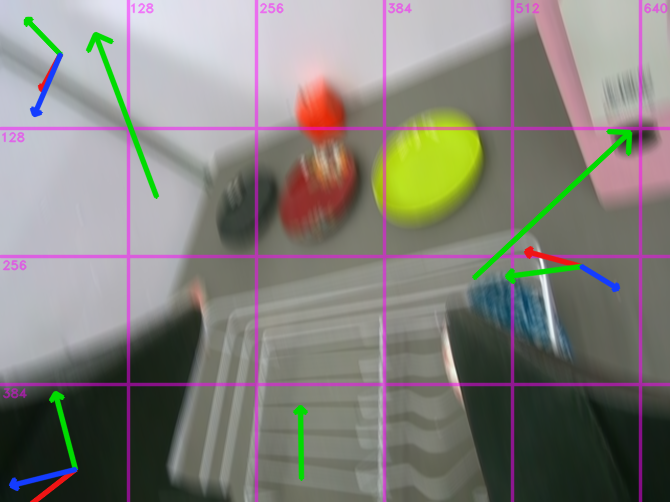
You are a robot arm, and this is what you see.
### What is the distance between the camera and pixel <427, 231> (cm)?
approx. 50.2 centimeters

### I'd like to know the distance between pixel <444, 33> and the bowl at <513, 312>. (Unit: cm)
approx. 42.3 centimeters

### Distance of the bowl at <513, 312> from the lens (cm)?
approx. 34.5 centimeters

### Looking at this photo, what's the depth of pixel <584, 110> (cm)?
approx. 29.4 centimeters

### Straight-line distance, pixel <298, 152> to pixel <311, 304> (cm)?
approx. 31.5 centimeters

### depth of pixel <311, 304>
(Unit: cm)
approx. 57.5 centimeters

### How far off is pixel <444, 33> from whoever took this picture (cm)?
approx. 57.0 centimeters

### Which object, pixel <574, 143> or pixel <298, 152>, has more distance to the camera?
pixel <298, 152>

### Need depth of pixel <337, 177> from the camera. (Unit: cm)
approx. 64.4 centimeters

